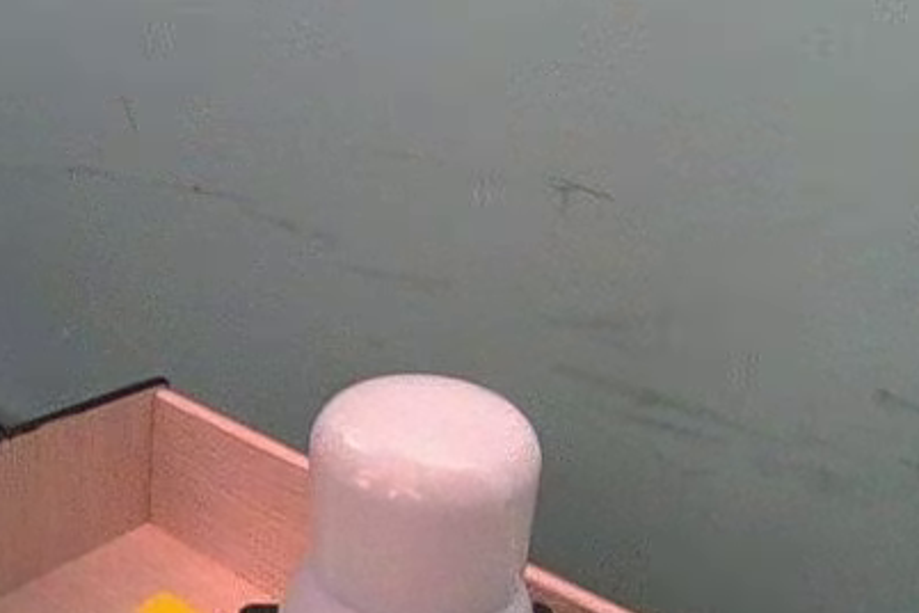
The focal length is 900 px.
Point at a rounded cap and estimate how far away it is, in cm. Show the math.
Position in the image: (421, 460)
Edges: (312, 500), (533, 500)
Apparent size = 533 - 312 = 221 px
True size ≈ 3.1 cm
Depth = focal length * true size / apparent size = 900 * 3.1 / 221 = 12.6 cm
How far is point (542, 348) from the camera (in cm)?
31.0
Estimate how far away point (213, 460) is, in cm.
29.9
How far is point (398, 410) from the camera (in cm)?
12.9
